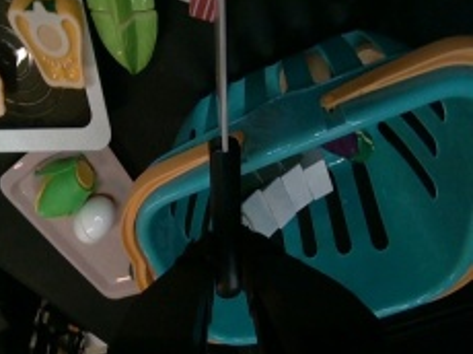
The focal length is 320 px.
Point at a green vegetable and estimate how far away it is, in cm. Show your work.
Location: (120, 3)
Endpoints: (91, 16), (156, 3)
Size in the image = √((156 − 91)² + (16 − 3)²) = 66 px
Actual size ≈ 5.2 cm
Distance from the camera = focal length × actual size / size in the image = 320 × 5.2 / 66 = 25.2 cm
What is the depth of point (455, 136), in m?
0.224
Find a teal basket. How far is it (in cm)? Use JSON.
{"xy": [369, 192], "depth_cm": 33.7}
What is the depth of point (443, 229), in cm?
26.6
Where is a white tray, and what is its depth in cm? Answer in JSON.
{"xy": [9, 52], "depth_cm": 26.7}
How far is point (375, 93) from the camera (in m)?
0.176
